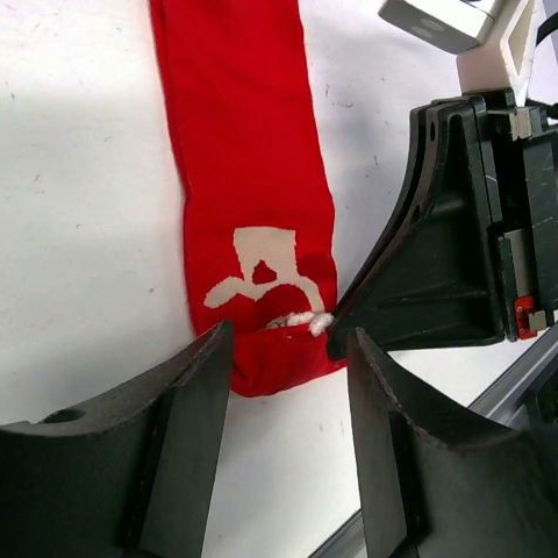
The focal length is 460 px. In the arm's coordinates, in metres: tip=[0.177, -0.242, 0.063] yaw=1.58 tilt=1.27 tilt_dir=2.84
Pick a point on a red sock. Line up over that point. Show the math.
Red sock: pixel (233, 61)
Where the gripper would land: (200, 348)
Offset right in the picture ≈ -0.002 m
Offset up in the picture ≈ 0.133 m
Picture right, in the arm's axes = (cos(yaw), sin(yaw)) = (cos(1.58), sin(1.58)) = (-0.009, 1.000)
Picture up, in the arm's axes = (-sin(yaw), cos(yaw)) = (-1.000, -0.009)
Move = offset right × picture right + offset up × picture up = -0.002 × (-0.009, 1.000) + 0.133 × (-1.000, -0.009) = (-0.133, -0.003) m
Target = tip + move = (0.177, -0.242) + (-0.133, -0.003) = (0.044, -0.245) m
Length of the move = √((-0.133)² + (-0.003)²) = 0.133 m
Already lined up (within 0.02 m)? 0.133 ≥ 0.02, so no
